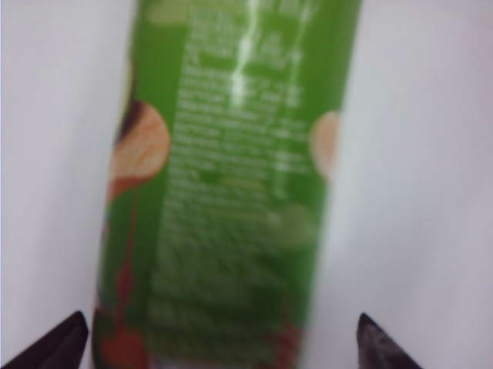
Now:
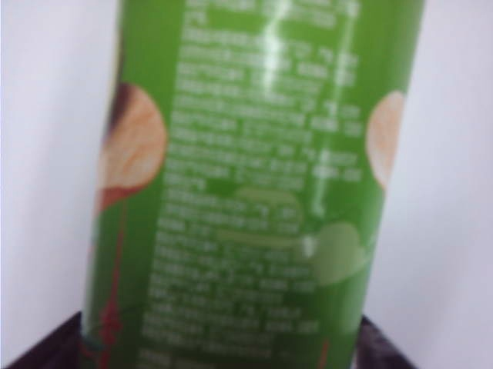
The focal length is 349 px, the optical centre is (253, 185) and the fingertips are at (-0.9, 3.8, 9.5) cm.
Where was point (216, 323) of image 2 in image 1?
[206, 279]
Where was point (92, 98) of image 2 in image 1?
[103, 108]
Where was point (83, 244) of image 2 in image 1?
[96, 226]
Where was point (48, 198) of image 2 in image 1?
[63, 192]
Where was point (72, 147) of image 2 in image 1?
[86, 149]
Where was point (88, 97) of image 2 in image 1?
[100, 107]
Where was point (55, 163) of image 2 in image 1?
[70, 162]
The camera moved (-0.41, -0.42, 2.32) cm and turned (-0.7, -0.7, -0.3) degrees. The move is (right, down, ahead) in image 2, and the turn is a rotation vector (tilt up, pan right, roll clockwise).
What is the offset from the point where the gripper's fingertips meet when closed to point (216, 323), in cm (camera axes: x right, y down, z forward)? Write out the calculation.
Same point in image 1: (206, 279)
Lens distortion: small
With the camera's turn undone = (206, 279) rotated by (0.7, 0.7, 0.3) degrees = (210, 274)
Shift in y = 274 - 323 = -49 px
Pixels from centre = 274 - 185 = 89 px
Depth = (focal length * move down - pixels from centre * move ahead) / shift = (349 * (-0.42) - 89 * 2.32) / (-49) = (-146.58 - 206.48) / (-49) = -353.06 / (-49) = 7.2 cm
Right of the camera = (x - centre x) * depth / focal length = (216 - 253) * 7.2 / 349 = -0.8 cm
Down from the camera = (y - centre y) * depth / focal length = (323 - 185) * 7.2 / 349 = 2.8 cm
Offset = (right, down, depth) - fingertips = (-0.8, 2.8, 7.2) - (-0.9, 3.8, 9.5) = (0.1, -1.0, -2.3) cm
Between the fingers? no
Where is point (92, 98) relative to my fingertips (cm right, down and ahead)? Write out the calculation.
Same point in image 1: (103, 108)
Lens distortion: small
With the camera's turn undone = (103, 108) rotated by (0.7, 0.7, 0.3) degrees = (108, 103)
Shift in x = 108 - 92 = 16 px
Pixels from centre = 108 - 253 = -145 px
Depth = (focal length * move right - pixels from centre * move ahead) / shift = (349 * (-0.41) - (-145) * 2.32) / 16 = (-143.09 - (-336.4)) / 16 = 193.31 / 16 = 12.1 cm
Right of the camera = (x - centre x) * depth / focal length = (92 - 253) * 12.1 / 349 = -5.6 cm
Down from the camera = (y - centre y) * depth / focal length = (98 - 185) * 12.1 / 349 = -3.0 cm
Offset = (right, down, depth) - fingertips = (-5.6, -3.0, 12.1) - (-0.9, 3.8, 9.5) = (-4.7, -6.8, 2.6) cm
Between the fingers? no
